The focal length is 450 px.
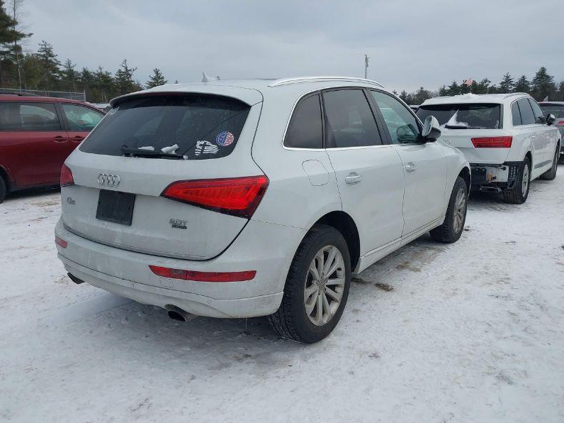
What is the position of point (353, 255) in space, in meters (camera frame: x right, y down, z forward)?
(0.55, 0.34, 3.44)

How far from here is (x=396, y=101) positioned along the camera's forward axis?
14.5 ft

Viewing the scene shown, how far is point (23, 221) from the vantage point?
243 inches

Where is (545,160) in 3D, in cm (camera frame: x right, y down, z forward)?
(509, -98, 870)

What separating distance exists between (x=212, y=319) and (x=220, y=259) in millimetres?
1183

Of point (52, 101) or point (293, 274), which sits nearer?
point (293, 274)

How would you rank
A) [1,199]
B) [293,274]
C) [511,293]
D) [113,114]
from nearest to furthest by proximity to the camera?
[293,274]
[113,114]
[511,293]
[1,199]

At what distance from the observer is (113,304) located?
11.9 feet

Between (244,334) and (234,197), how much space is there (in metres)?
1.23

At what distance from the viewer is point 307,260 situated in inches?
109

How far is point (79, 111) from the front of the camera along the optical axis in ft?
27.7

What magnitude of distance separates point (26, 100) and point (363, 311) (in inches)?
279

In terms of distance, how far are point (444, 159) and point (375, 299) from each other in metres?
1.85

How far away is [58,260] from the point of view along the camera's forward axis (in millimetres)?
4596

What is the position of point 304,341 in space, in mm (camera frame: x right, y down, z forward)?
(146, 853, 2939)

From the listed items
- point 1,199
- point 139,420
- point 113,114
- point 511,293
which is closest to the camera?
point 139,420

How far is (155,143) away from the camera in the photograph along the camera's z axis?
2.68m

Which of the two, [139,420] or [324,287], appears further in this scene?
[324,287]

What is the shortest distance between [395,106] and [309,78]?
1.36 metres

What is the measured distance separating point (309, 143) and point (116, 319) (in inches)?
77.6

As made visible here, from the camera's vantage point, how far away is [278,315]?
2811mm

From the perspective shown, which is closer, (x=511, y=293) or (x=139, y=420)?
(x=139, y=420)

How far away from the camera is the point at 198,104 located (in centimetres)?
279
